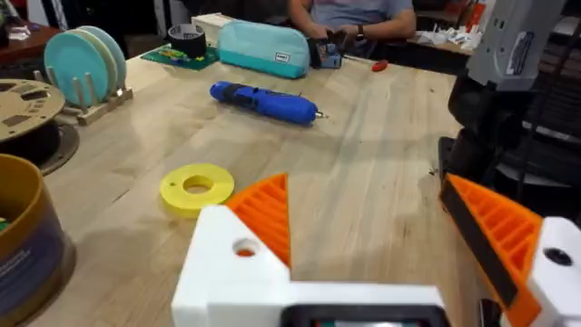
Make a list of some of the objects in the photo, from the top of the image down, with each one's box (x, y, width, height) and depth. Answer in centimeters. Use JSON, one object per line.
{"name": "teal pencil case", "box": [217, 21, 93, 57], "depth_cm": 75.0}
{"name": "black tape roll", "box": [167, 24, 40, 34], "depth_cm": 76.5}
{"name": "round plate", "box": [77, 25, 50, 63], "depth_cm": 55.3}
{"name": "round plate", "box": [66, 29, 52, 66], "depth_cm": 53.0}
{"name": "round plate", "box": [44, 33, 65, 72], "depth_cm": 53.0}
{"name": "green circuit board", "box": [141, 45, 78, 25], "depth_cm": 79.2}
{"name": "round plate", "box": [0, 79, 64, 64], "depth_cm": 43.1}
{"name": "blue electric screwdriver", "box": [210, 81, 116, 43], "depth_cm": 56.9}
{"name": "yellow container", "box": [0, 154, 68, 173], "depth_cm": 25.2}
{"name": "yellow ring", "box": [160, 164, 74, 55], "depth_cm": 41.7}

